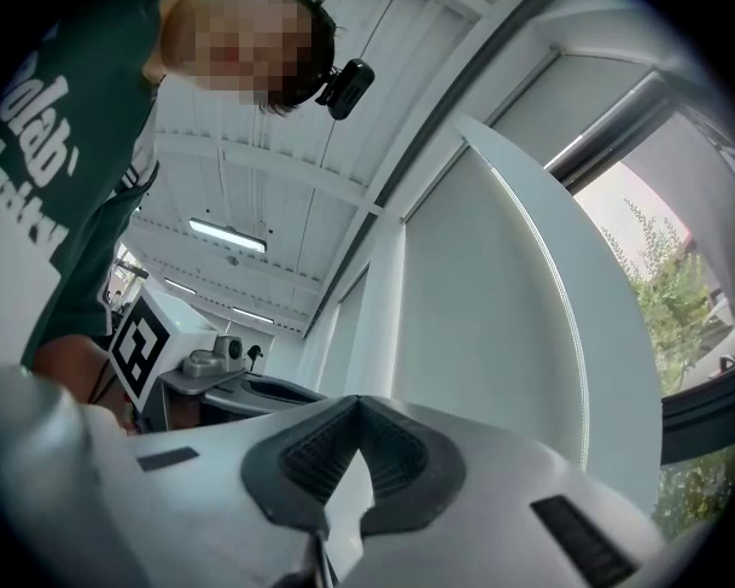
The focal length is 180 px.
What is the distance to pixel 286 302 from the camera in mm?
3613

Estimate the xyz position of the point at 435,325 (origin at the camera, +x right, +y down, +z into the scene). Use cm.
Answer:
(26.9, 12.3, 69.8)

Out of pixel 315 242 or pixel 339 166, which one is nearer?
pixel 339 166

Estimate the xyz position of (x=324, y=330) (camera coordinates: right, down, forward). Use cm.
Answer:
(-58.9, 49.0, 241.4)

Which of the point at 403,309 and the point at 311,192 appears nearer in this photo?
the point at 403,309

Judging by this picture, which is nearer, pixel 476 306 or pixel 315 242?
pixel 476 306

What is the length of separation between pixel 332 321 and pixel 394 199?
62.57 inches

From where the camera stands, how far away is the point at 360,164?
1.359 m

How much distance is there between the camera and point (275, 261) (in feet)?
8.431

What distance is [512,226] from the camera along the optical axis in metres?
0.485

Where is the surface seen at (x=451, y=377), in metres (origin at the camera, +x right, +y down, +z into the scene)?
(0.273, 0.265, 0.528)

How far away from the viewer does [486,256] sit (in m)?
0.560

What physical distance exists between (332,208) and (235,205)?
1200 mm

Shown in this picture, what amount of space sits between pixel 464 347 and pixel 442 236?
558 millimetres

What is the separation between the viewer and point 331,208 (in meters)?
1.758

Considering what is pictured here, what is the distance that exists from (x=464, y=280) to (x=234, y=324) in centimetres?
573.6

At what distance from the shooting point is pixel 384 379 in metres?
0.817

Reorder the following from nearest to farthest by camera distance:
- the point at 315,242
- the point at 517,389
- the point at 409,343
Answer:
the point at 517,389 < the point at 409,343 < the point at 315,242

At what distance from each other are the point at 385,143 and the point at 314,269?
188.0 cm

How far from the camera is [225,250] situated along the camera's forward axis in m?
2.461

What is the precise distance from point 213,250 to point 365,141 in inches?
113.69

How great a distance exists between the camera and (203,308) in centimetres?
409.8

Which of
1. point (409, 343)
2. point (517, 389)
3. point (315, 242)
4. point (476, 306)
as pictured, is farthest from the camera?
point (315, 242)
